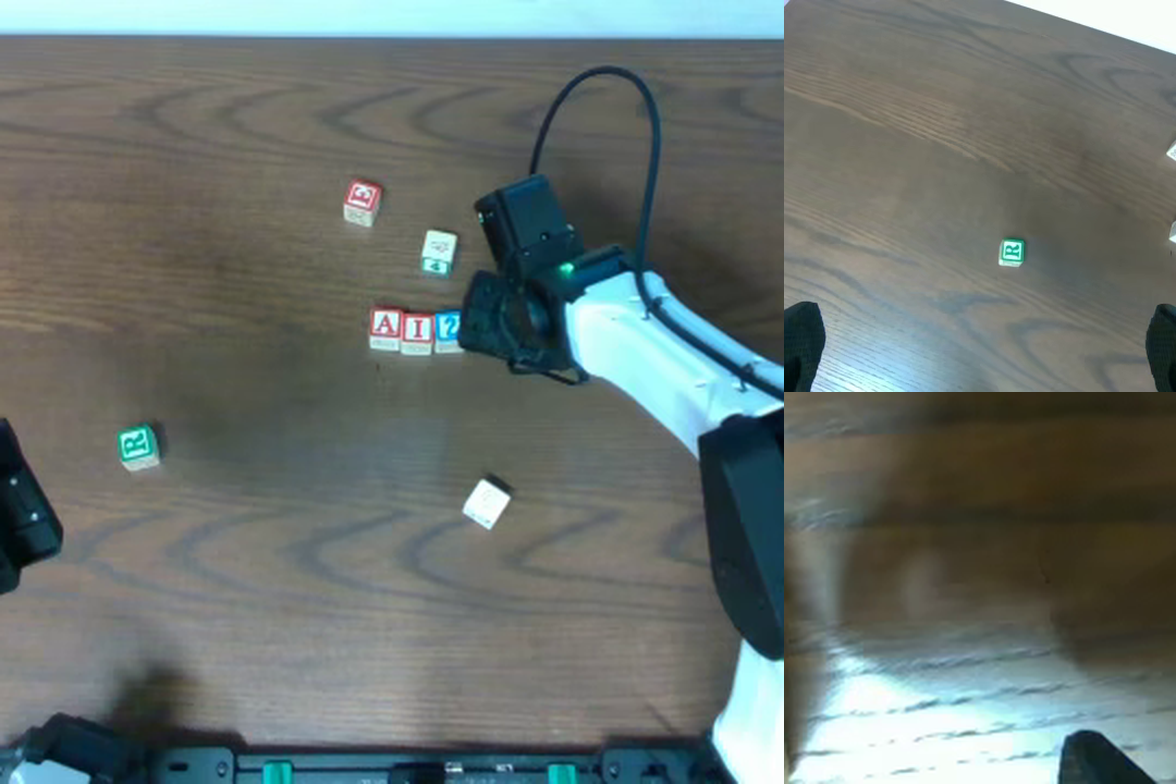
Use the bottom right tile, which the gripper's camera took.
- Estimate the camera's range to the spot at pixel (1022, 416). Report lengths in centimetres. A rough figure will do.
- I'd estimate 11 cm.
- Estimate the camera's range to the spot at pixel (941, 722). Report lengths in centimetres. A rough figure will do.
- I'd estimate 12 cm.
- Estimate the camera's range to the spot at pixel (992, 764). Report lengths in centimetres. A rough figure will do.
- I'd estimate 12 cm.
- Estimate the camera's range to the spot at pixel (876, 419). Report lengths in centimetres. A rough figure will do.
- I'd estimate 11 cm.
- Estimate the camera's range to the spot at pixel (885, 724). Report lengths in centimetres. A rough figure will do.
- I'd estimate 12 cm.
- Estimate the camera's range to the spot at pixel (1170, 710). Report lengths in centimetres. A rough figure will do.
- I'd estimate 12 cm.
